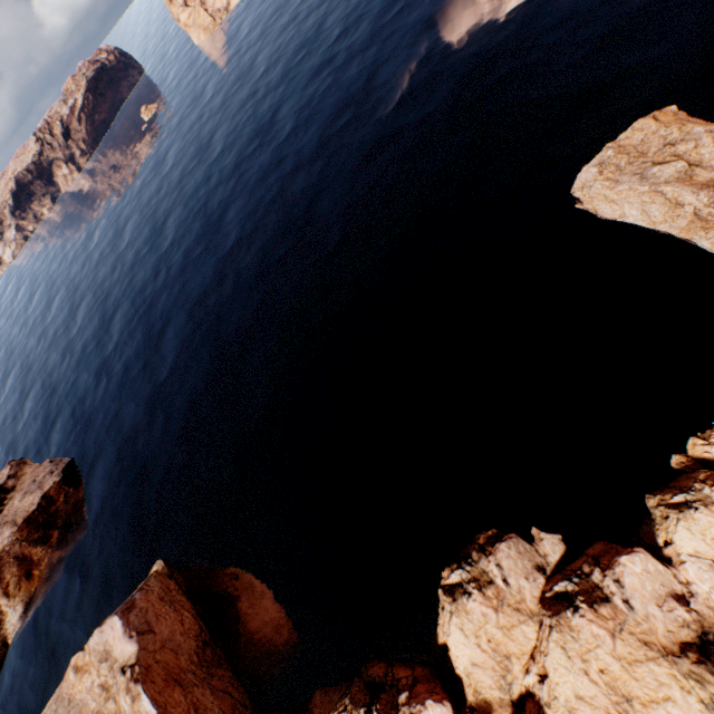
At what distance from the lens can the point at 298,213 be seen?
44.7 metres

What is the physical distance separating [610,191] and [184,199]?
68425 millimetres

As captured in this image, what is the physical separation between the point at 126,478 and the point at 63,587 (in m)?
13.9

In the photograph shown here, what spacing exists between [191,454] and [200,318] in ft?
61.0

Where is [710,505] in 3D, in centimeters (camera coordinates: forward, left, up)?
(1522, -1505, -635)

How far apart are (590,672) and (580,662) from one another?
424 mm

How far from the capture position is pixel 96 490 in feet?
149

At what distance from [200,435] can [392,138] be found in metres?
39.2

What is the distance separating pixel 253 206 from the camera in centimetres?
5150

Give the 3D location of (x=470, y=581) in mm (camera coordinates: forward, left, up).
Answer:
(19141, -6071, -12053)

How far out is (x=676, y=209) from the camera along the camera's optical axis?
21.1 metres

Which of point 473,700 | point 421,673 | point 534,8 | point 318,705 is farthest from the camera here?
point 534,8

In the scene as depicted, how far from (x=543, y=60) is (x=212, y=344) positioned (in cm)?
4466

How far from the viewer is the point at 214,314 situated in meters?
46.3

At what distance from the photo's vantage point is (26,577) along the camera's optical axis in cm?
4403

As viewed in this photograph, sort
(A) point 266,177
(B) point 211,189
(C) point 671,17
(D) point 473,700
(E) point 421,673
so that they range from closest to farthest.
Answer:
(D) point 473,700, (E) point 421,673, (C) point 671,17, (A) point 266,177, (B) point 211,189

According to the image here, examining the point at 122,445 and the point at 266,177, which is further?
the point at 266,177

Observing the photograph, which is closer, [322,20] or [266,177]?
[266,177]

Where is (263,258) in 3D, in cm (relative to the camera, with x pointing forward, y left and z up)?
(4506, 1176, 1246)

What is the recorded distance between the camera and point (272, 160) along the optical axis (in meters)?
53.9

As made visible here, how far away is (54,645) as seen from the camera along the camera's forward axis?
126 feet

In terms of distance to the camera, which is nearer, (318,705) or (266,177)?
(318,705)

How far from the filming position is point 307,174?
47.2 meters
